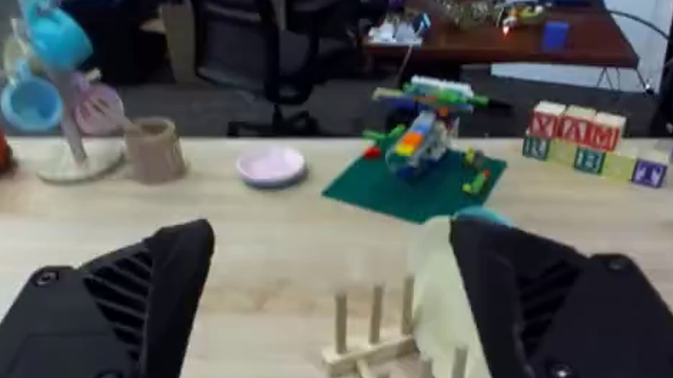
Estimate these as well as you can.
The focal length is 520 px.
The spot at [640, 120] — depth (meters)? Format: JSON
Answer: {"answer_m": 2.49}
What is the direct line distance between the spot at [437, 225] and the spot at [20, 188] (meters)? Format: JSON
Answer: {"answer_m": 0.50}
Compare the depth of the spot at [437, 225] and the spot at [184, 26]. Which is farther? Format: JSON
Answer: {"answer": "spot at [184, 26]"}
The spot at [228, 289] is how far from the camera (meters)? Format: JSON
Answer: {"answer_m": 0.45}
what's the real distance the spot at [184, 26] to the spot at [228, 289]
[meters] Format: JSON
Answer: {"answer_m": 2.90}
Checking: how far is the spot at [20, 188] from my camera right now (meters)? Format: JSON
Answer: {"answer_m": 0.60}
Say the depth of the spot at [567, 45]. [meters] Format: JSON
Answer: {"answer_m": 1.31}
Measure the straight-line distance from the spot at [567, 45] to the spot at [556, 5]. [meters] Format: JSON
Answer: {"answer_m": 0.38}
